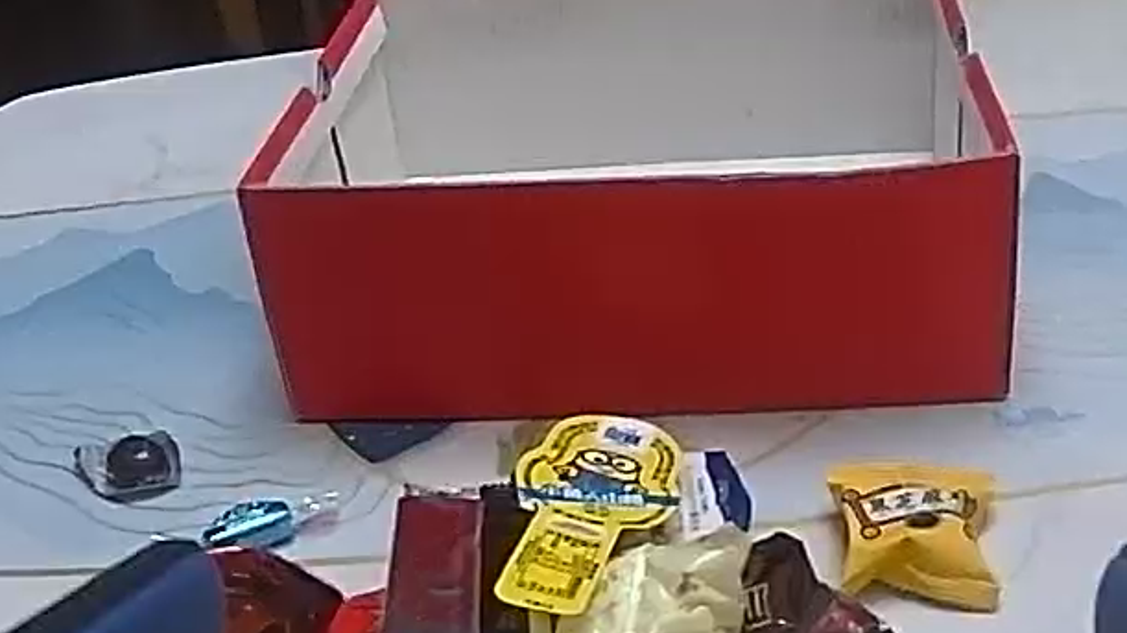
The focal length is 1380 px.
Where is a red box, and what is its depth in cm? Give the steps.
Position in the image: (640, 187)
Edge pixels: (240, 202), (1018, 172)
Apparent span = √((1018 - 240)² + (202 - 172)²) = 779 px
Physical span ≈ 27.7 cm
Depth = focal length · physical span / apparent span = 1380 · 27.7 / 779 = 49.1 cm
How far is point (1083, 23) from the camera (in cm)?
83.0
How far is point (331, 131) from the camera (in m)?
0.58
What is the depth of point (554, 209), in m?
0.48
